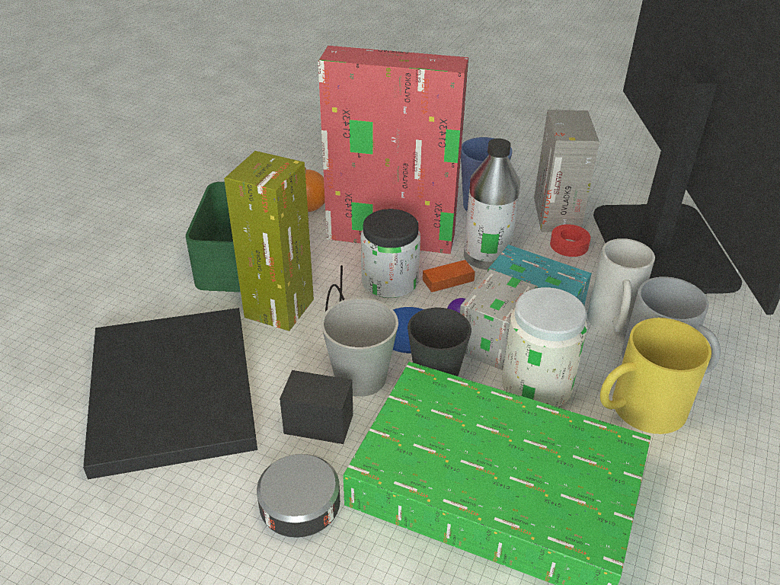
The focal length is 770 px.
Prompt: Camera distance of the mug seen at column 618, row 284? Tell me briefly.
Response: Close to 38 inches.

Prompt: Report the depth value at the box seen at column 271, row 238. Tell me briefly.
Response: Roughly 37 inches from the viewpoint.

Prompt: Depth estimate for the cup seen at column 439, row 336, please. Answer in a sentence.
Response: The depth is 38 inches.

